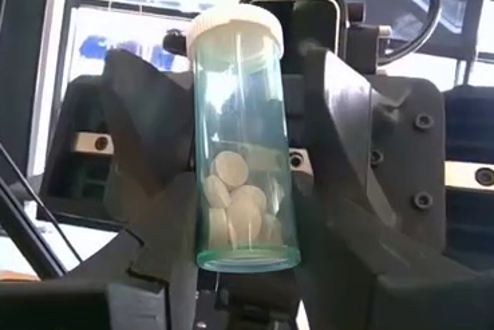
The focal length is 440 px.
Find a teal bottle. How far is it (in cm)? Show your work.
Pixel: (238, 148)
Edge pixels: (231, 7), (249, 272)
Apparent size = sqrt((249 - 231)^2 + (272 - 7)^2) = 266 px
True size ≈ 6.2 cm
Depth = focal length * true size / apparent size = 440 * 6.2 / 266 = 10.3 cm
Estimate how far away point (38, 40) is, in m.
2.878
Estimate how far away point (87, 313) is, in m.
0.035
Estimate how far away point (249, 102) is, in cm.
10.1
